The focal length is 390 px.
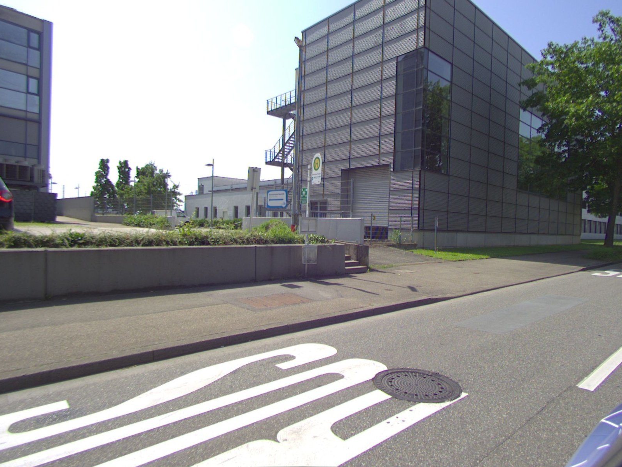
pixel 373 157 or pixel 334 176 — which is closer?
pixel 373 157

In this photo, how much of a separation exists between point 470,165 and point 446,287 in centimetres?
1798

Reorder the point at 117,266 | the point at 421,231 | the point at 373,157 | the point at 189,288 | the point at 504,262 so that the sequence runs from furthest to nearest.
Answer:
the point at 373,157, the point at 421,231, the point at 504,262, the point at 189,288, the point at 117,266

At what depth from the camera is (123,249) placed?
23.5 feet

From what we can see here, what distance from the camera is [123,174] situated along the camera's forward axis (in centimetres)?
7427

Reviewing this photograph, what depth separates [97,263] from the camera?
6905 mm

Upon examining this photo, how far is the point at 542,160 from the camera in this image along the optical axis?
93.5 feet

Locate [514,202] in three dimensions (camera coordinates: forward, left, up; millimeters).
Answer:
(30585, -15941, 2300)

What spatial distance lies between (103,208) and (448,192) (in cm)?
2460

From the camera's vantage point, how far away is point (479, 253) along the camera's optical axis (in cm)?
1974

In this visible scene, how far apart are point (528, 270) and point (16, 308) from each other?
15122mm

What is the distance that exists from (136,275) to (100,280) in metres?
0.63

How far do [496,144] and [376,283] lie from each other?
75.2ft

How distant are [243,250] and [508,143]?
27142mm

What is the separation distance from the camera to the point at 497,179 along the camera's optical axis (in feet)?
93.1

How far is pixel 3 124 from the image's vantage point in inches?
1011

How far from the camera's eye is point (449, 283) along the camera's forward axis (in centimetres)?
1043

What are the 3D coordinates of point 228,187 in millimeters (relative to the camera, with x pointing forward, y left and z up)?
(53281, 11451, 6135)

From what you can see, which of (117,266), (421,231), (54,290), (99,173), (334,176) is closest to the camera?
(54,290)

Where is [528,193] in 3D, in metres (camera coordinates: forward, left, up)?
(32.41, -18.07, 3.23)

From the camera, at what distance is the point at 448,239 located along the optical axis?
942 inches

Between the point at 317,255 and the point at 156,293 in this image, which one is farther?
the point at 317,255

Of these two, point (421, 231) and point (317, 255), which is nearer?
point (317, 255)
